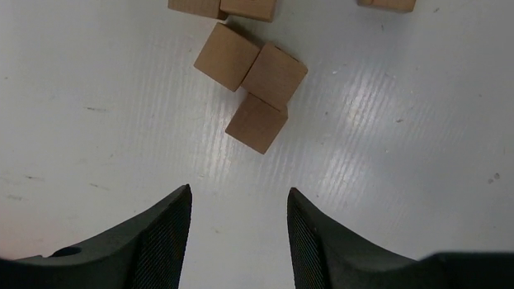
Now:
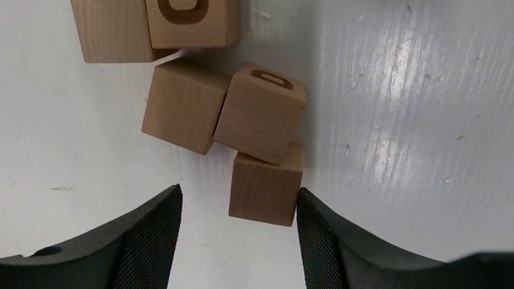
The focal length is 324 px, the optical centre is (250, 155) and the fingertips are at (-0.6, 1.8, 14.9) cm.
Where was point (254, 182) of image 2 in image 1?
[253, 113]
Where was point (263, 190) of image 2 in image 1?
[257, 121]
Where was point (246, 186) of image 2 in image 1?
[247, 113]
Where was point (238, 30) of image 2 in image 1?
[274, 13]
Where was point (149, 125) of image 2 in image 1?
[201, 62]
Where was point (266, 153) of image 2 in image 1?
[275, 100]
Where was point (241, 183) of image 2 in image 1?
[245, 110]
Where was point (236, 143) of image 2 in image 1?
[256, 90]
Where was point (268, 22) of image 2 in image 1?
[292, 15]
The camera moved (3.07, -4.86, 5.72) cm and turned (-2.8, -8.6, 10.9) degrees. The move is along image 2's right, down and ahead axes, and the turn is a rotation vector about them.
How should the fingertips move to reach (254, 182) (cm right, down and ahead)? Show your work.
Same point in image 1: (253, 113)
Lens distortion: small
Corrected for the turn = (253, 113) rotated by (2.8, 8.6, -10.9) degrees = (292, 92)
Disparity in y = 92 − 182 = -90 px
Pixels from centre = 92 − 155 = -63 px
Depth = (focal length × move down − pixels from centre × move ahead) ÷ disparity = (324 × (-4.86) − (-63) × 5.72) ÷ (-90) = (-1574.64 − (-360.36)) ÷ (-90) = -1214.28 ÷ (-90) = 13.5 cm
Right of the camera = (x − centre x) × depth ÷ focal length = (254 − 250) × 13.5 ÷ 324 = 0.2 cm
Down from the camera = (y − centre y) × depth ÷ focal length = (182 − 155) × 13.5 ÷ 324 = 1.1 cm
From the fingertips = (right, down, depth) − fingertips = (0.2, 1.1, 13.5) − (-0.6, 1.8, 14.9) = (0.8, -0.7, -1.4) cm
Between the fingers? maybe
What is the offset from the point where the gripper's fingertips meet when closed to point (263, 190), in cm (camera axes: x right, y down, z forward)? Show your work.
Same point in image 1: (257, 121)
Lens distortion: small
Corrected for the turn = (257, 121) rotated by (2.8, 8.6, -10.9) degrees = (298, 99)
Disparity in y = 99 − 190 = -91 px
Pixels from centre = 99 − 155 = -56 px
Depth = (focal length × move down − pixels from centre × move ahead) ÷ disparity = (324 × (-4.86) − (-56) × 5.72) ÷ (-91) = (-1574.64 − (-320.32)) ÷ (-91) = -1254.32 ÷ (-91) = 13.8 cm
Right of the camera = (x − centre x) × depth ÷ focal length = (263 − 250) × 13.8 ÷ 324 = 0.6 cm
Down from the camera = (y − centre y) × depth ÷ focal length = (190 − 155) × 13.8 ÷ 324 = 1.5 cm
From the fingertips = (right, down, depth) − fingertips = (0.6, 1.5, 13.8) − (-0.6, 1.8, 14.9) = (1.2, -0.3, -1.1) cm
Between the fingers? maybe
